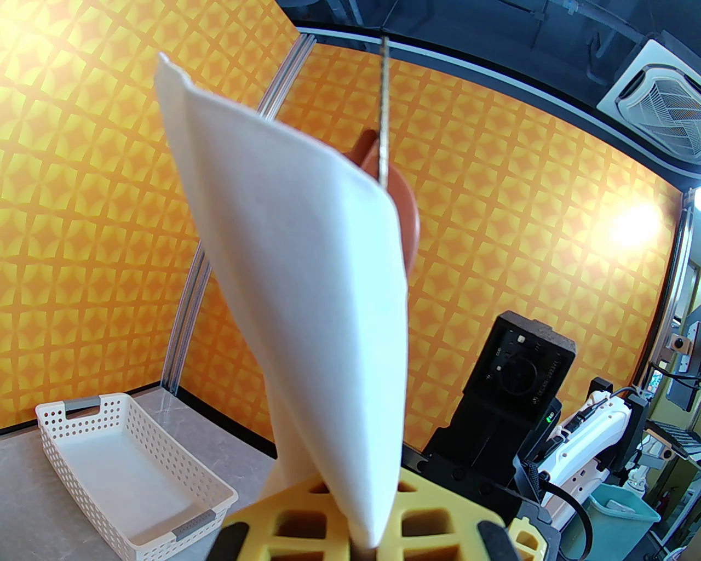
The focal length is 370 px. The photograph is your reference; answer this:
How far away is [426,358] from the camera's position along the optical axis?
70.8cm

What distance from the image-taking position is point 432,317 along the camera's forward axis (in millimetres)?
705

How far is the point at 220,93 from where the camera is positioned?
2.018 ft

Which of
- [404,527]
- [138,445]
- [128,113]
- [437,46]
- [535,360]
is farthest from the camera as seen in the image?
[437,46]

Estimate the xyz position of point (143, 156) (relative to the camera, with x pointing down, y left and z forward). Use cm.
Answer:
(-23.3, 35.9, 51.8)

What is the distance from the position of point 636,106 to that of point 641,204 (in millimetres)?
1534

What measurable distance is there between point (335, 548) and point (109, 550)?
48.4cm

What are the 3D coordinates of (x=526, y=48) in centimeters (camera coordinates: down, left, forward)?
(-188.5, -134.6, 209.0)

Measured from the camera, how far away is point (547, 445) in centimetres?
29.8

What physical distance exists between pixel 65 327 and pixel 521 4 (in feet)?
9.806

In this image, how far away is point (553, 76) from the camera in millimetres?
2046

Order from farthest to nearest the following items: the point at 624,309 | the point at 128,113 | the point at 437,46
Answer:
the point at 437,46 > the point at 624,309 > the point at 128,113

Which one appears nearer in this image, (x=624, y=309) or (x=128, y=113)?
(x=128, y=113)

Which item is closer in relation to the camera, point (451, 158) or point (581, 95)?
point (451, 158)

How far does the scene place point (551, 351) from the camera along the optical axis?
5.76 inches

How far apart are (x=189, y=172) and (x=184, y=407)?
0.822 metres

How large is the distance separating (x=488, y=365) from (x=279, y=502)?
0.125 m

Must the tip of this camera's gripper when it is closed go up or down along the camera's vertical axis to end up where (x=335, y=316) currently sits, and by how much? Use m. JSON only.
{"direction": "up", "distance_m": 0.043}

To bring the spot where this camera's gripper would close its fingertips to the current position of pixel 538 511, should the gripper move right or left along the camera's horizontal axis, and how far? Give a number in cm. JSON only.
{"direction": "right", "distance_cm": 9.1}

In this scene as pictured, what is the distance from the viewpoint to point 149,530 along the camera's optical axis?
36.5 centimetres

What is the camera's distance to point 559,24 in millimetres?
1690

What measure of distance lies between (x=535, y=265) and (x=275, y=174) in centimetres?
71.8

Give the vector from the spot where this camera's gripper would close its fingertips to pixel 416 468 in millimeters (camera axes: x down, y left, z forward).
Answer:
(45, -38, 81)

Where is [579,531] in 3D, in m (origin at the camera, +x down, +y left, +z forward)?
(0.523, -0.497, 0.541)

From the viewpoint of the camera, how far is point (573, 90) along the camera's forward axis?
199.2 centimetres

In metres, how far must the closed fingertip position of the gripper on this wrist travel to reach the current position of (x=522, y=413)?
0.108

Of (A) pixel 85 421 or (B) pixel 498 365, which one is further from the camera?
(A) pixel 85 421
